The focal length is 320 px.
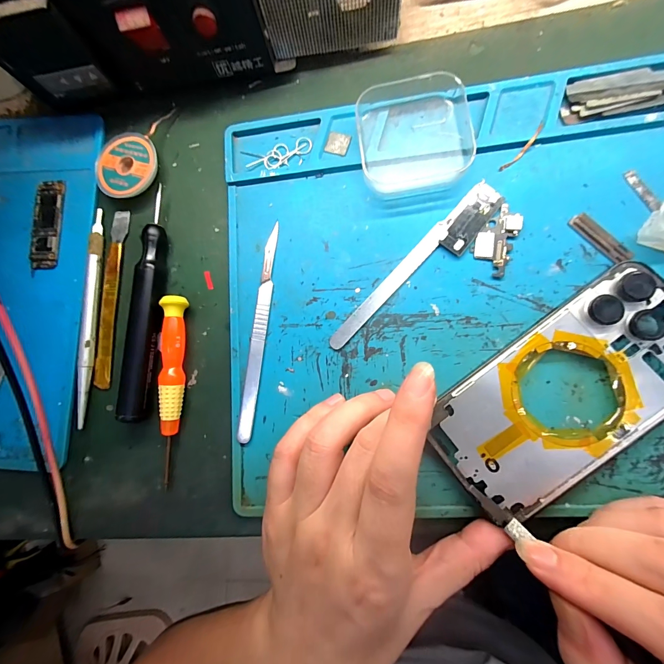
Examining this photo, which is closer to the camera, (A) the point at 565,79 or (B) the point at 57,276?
(A) the point at 565,79

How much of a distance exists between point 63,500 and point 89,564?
1.091 m

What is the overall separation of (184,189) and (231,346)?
0.380ft

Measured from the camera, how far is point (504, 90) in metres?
0.190

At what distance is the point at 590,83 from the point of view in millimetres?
184

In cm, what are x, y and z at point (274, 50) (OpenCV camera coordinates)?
(-3.6, -17.6, 19.9)

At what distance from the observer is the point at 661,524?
0.414 ft

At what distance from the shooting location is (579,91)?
0.604 ft

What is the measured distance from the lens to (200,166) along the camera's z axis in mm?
218

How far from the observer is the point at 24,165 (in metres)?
0.228

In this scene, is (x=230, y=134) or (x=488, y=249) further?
(x=230, y=134)

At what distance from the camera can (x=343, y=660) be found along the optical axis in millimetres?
139

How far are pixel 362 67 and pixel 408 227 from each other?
0.380 feet

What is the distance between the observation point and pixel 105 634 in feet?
2.970

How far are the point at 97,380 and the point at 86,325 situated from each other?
1.46 inches

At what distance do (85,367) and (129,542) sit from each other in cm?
116.1

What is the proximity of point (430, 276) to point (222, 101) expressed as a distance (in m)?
0.187

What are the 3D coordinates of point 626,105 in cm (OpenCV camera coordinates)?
(16.5, -12.7, 17.8)

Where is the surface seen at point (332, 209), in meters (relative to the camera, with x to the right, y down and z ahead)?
(0.000, -0.077, 0.199)

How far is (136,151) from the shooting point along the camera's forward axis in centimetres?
21.1

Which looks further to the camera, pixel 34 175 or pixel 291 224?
pixel 34 175
